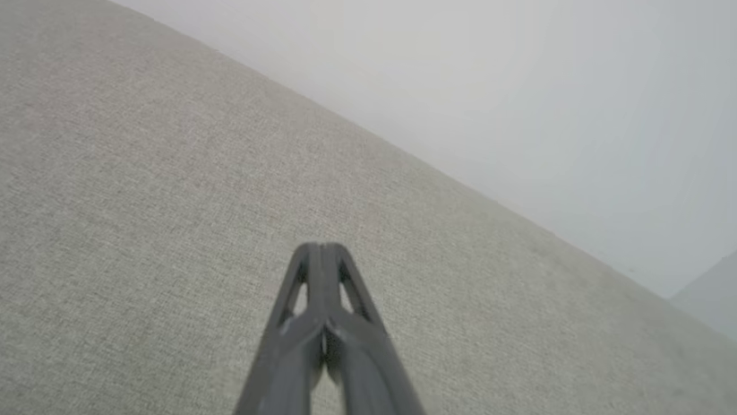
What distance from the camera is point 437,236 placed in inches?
13.79

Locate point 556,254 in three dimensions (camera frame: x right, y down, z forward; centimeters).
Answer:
(18.0, 4.4, 44.2)

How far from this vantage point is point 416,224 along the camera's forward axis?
349mm

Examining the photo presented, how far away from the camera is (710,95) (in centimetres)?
60.7

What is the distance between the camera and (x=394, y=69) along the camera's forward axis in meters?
0.586

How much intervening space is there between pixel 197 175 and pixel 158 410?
14.1 centimetres

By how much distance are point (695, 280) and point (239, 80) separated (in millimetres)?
829

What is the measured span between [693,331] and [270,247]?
0.465 metres

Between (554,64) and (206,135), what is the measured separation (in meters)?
0.475

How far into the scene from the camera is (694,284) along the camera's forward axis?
806mm

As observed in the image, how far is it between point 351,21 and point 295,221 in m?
0.372

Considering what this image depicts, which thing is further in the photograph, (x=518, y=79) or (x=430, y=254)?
(x=518, y=79)

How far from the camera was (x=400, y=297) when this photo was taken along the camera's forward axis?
0.901 ft

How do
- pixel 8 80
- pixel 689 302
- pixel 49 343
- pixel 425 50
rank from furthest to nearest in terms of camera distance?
pixel 689 302, pixel 425 50, pixel 8 80, pixel 49 343

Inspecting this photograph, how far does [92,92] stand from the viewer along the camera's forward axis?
27.5 cm

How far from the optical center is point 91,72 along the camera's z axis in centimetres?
29.6

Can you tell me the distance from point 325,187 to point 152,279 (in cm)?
15.0

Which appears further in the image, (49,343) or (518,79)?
(518,79)

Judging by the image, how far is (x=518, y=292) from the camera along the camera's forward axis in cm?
35.0

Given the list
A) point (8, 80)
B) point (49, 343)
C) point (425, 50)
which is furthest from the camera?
point (425, 50)

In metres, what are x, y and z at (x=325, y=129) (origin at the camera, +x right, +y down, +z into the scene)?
(-0.040, -0.072, 0.400)

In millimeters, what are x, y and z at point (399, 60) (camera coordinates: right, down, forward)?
(41, -196, 580)

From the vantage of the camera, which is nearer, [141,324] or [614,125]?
[141,324]
